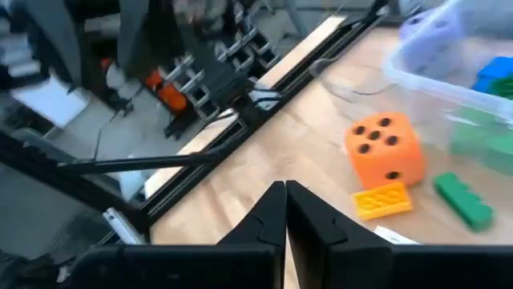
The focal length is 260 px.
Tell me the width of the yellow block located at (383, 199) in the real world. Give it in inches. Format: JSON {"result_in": 1.5}
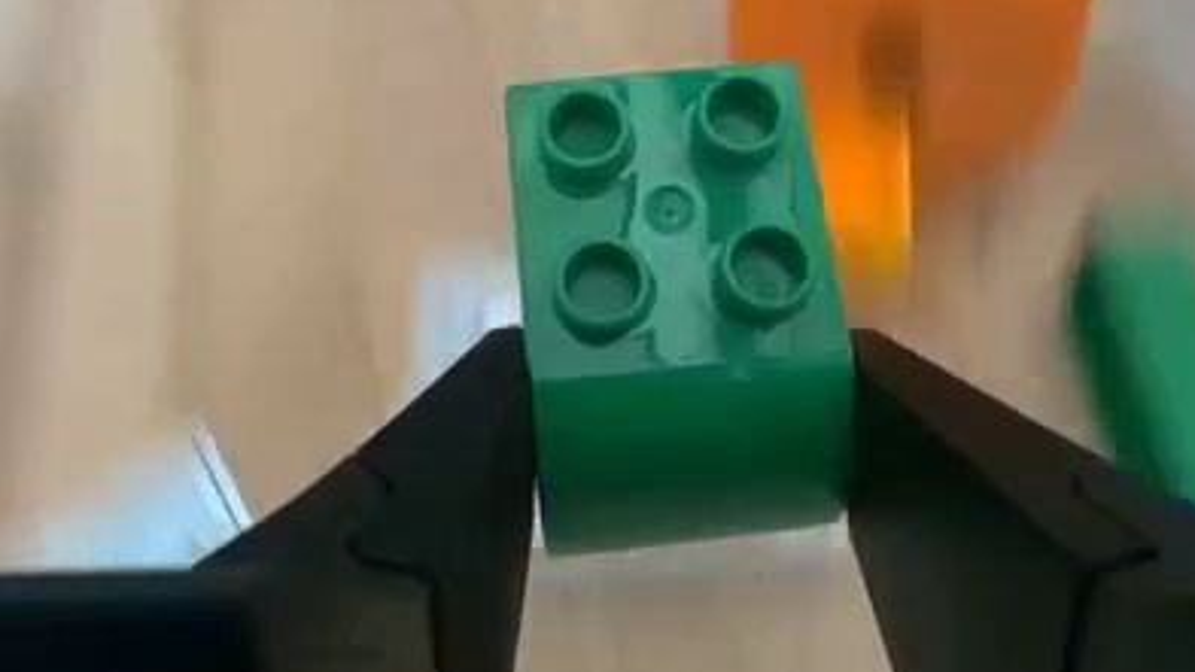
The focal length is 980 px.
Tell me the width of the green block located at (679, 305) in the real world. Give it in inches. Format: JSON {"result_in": 1.2}
